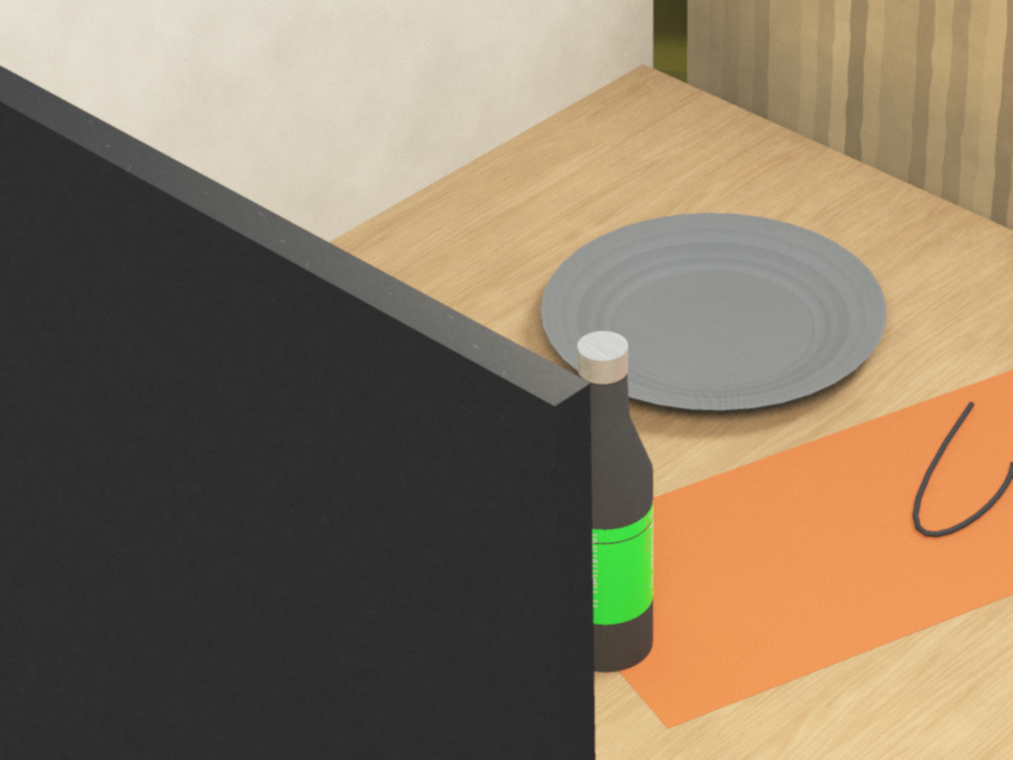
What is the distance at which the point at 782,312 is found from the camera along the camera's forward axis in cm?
222.8

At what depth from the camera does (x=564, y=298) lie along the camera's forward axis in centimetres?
222.6

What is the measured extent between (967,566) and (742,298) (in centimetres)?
33.3

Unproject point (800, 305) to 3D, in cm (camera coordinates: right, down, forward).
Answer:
(21.5, -5.5, 223.5)

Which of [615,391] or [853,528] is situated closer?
[615,391]

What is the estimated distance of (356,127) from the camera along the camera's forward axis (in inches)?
90.44

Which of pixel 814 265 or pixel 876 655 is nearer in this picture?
pixel 876 655

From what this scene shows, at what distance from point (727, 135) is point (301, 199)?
36.7cm

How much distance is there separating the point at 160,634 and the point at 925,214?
1016 mm

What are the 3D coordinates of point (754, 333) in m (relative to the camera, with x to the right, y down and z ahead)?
(0.179, -0.034, 2.208)

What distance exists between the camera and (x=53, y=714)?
1606 mm

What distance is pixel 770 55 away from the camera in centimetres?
253.3

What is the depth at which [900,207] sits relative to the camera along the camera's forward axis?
2.344m

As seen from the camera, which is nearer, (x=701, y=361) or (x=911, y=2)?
(x=701, y=361)

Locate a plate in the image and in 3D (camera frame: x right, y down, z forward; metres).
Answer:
(719, 308), at (0.156, -0.052, 2.234)

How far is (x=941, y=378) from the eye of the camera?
2163mm

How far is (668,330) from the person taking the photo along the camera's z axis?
2.213 m

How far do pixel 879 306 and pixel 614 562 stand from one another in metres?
0.421
